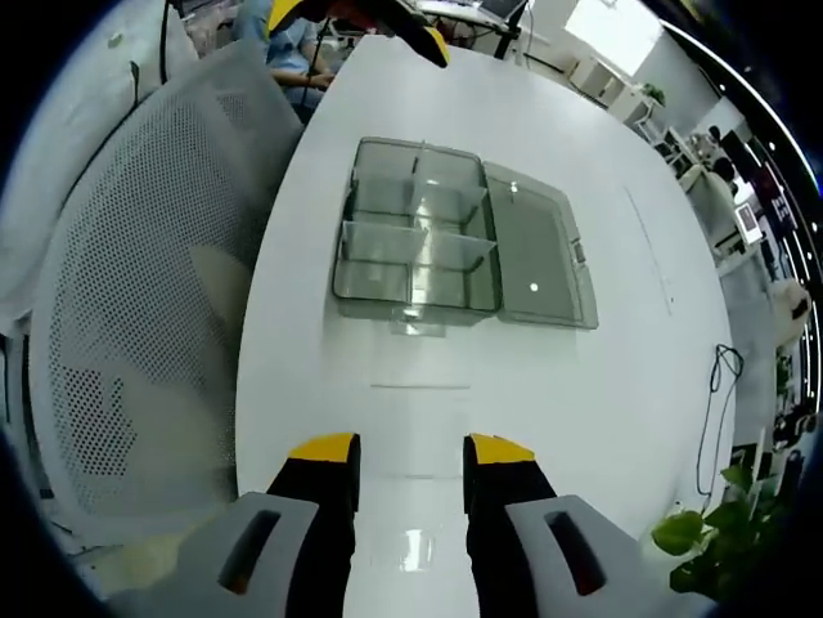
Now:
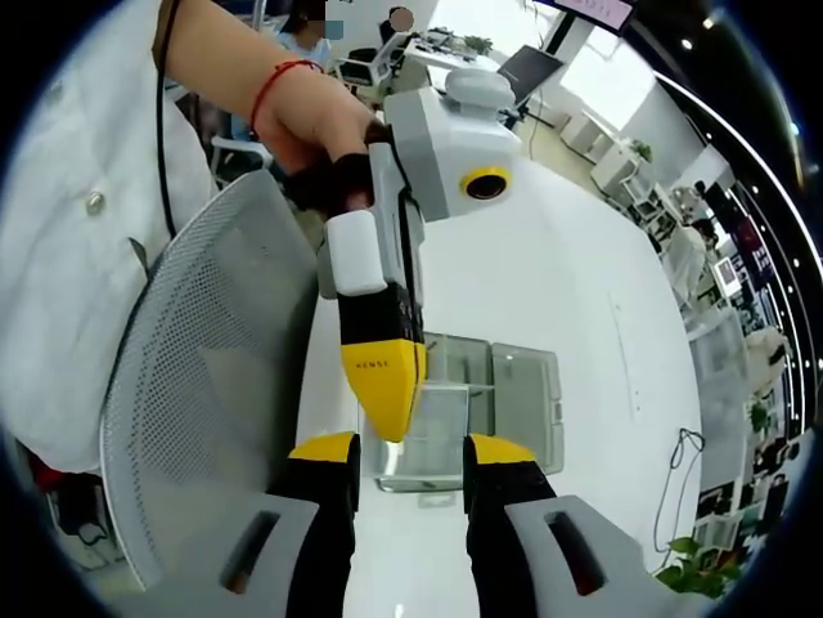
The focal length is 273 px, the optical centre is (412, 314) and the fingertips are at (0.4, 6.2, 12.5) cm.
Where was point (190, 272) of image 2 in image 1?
[170, 106]
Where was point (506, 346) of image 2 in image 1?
[504, 170]
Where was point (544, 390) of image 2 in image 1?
[559, 236]
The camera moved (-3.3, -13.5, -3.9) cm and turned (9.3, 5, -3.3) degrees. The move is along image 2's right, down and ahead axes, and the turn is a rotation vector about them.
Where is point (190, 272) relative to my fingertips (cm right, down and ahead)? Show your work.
In image 1: (170, 106)
Lens distortion: too large to triangulate
Depth by eye ≈ 15.4 cm
Right of the camera ≈ -16.8 cm
Down from the camera ≈ -3.2 cm
Offset = (right, down, depth) - fingertips = (-16.8, -3.2, 15.4) - (0.4, 6.2, 12.5) = (-17.2, -9.4, 2.9) cm
Between the fingers? no
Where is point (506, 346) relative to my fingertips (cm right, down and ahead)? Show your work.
In image 1: (504, 170)
Lens distortion: too large to triangulate
Depth by eye ≈ 30.5 cm
Right of the camera ≈ 10.9 cm
Down from the camera ≈ 3.8 cm
Offset = (right, down, depth) - fingertips = (10.9, 3.8, 30.5) - (0.4, 6.2, 12.5) = (10.5, -2.4, 18.0) cm
Between the fingers? no
